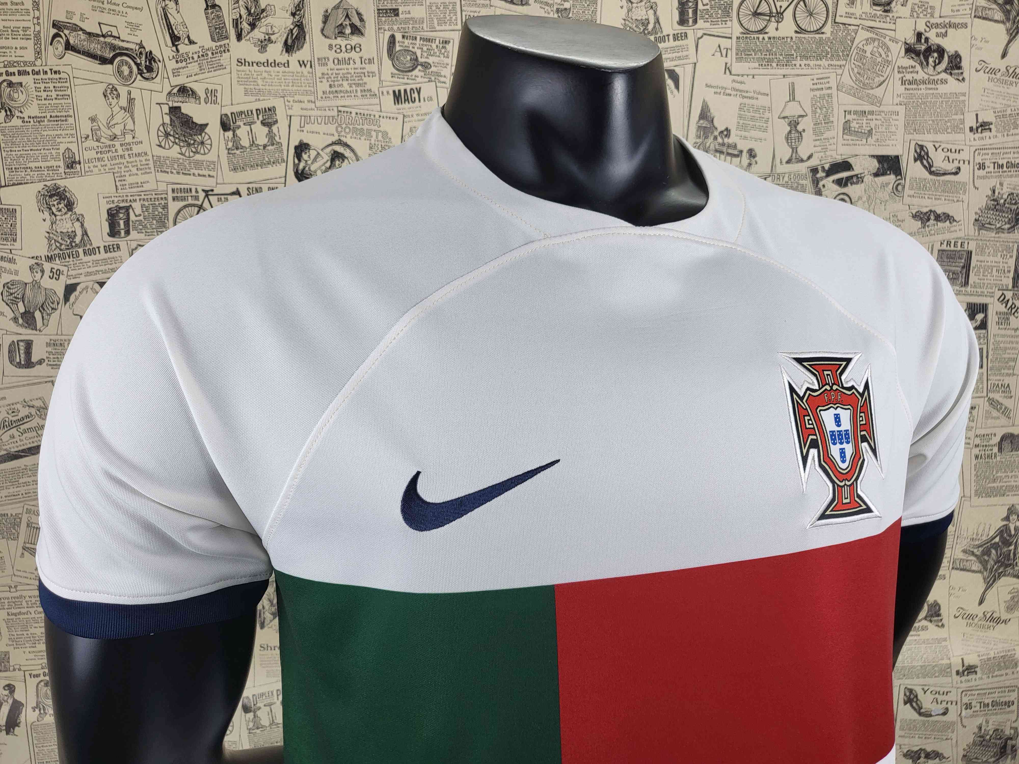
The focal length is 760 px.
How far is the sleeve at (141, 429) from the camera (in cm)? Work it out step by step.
Opposite edges: (107, 287), (250, 613)
Actual size ≈ 16.8 cm
Size in pixels = √((250 - 107)² + (613 - 287)²) = 356 px
Depth = focal length × actual size / size in pixels = 760 × 16.8 / 356 = 35.9 cm
